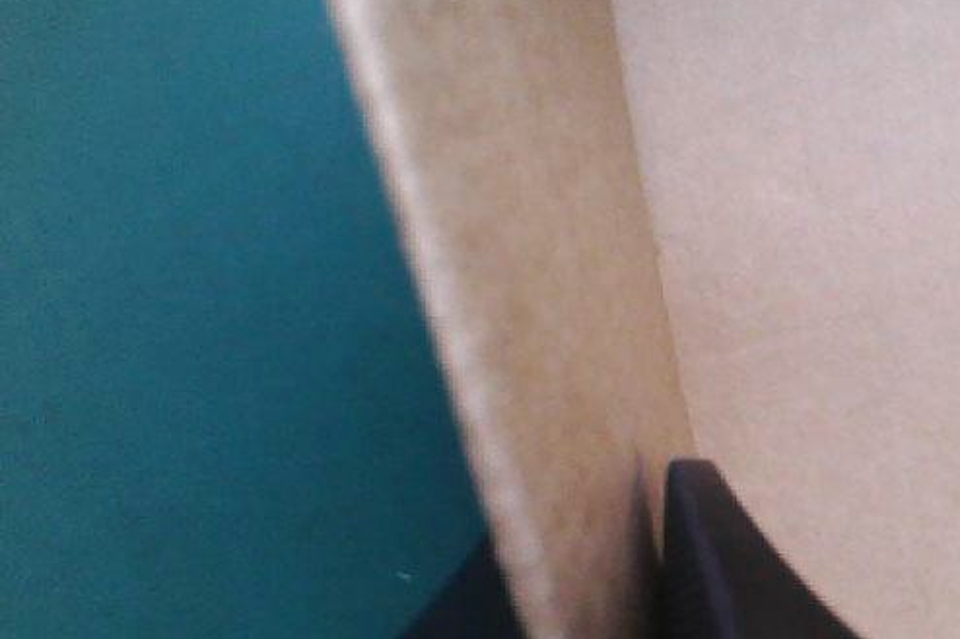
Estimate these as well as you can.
How far should I advance the hand so its fingertips are level with the teal-green cover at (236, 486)?
[A] 2.9 inches
[B] 1.5 inches
[C] 2.1 inches

[A] 2.9 inches

Determine whether the teal-green cover is positioned to the right of the gripper in the frame.
[A] No
[B] Yes

[A] No

What's the planar correction from the current tool axis to the brown cut-cardboard box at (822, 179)?
[A] 1.5 inches to the left and 1.1 inches down
[B] 1.5 inches to the right and 1.1 inches down
[C] 1.5 inches to the right and 1.1 inches up
[D] 1.5 inches to the left and 1.1 inches up

[C] 1.5 inches to the right and 1.1 inches up

What distance along the pointing axis separates the jaws from the brown cut-cardboard box?
[A] 4.7 inches
[B] 2.7 inches

[B] 2.7 inches

